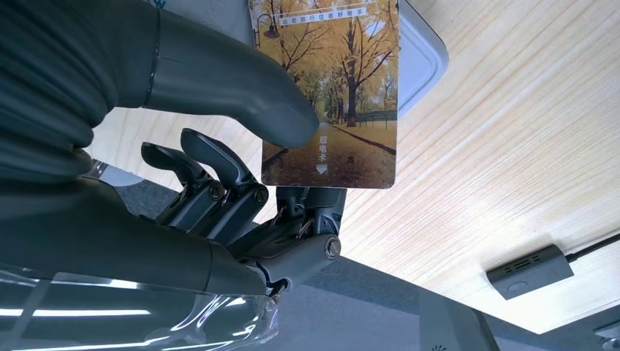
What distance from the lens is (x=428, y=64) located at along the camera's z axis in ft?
0.59

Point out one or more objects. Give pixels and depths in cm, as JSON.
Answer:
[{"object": "reader", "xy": [422, 52], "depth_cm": 17.5}]

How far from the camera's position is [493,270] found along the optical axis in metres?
0.36

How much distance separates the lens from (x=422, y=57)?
0.18 m
